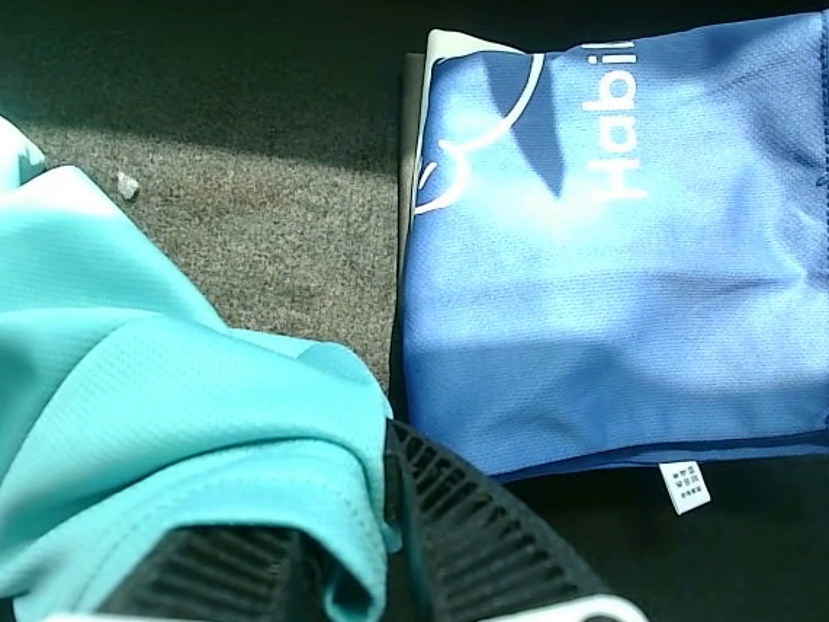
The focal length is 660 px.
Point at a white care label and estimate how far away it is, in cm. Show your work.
Location: (684, 481)
Edges: (667, 490), (701, 477)
Apparent size = √((701 − 667)² + (490 − 477)²) = 36 px
Physical size ≈ 1.3 cm
Distance from the camera = focal length × physical size / apparent size = 660 × 1.3 / 36 = 23.8 cm
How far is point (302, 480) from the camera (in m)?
0.109
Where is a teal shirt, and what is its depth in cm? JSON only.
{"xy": [109, 417], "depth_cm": 12.1}
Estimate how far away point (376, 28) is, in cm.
29.4
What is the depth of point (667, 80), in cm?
23.4
